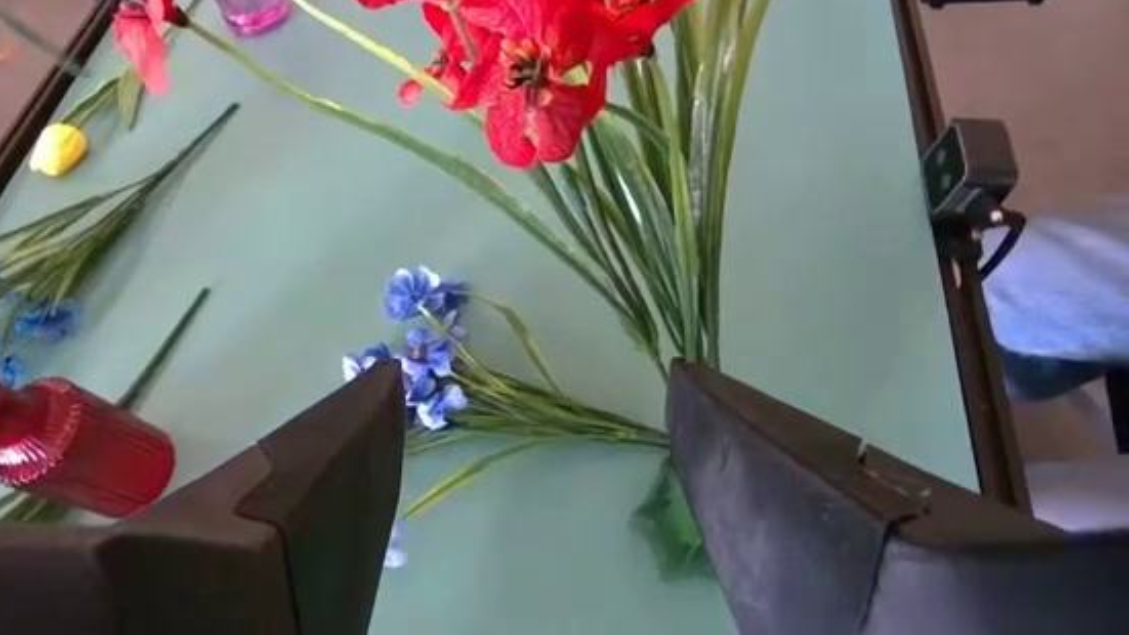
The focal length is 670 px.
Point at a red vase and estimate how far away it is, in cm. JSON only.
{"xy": [70, 449], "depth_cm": 34.1}
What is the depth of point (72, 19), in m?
2.346
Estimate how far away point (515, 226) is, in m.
0.466
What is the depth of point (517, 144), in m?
0.131
